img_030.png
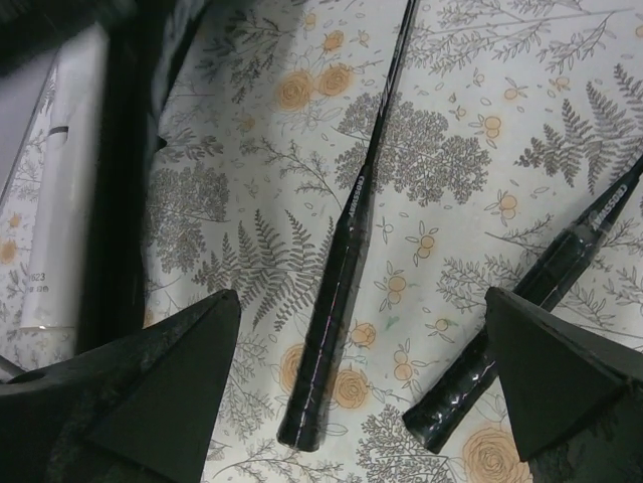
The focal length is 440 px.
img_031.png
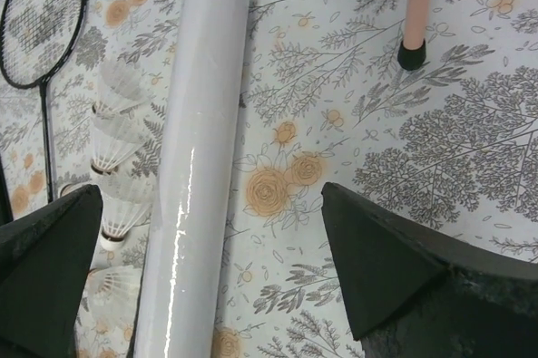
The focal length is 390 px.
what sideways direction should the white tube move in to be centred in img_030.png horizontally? right
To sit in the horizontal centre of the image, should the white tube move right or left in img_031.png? right
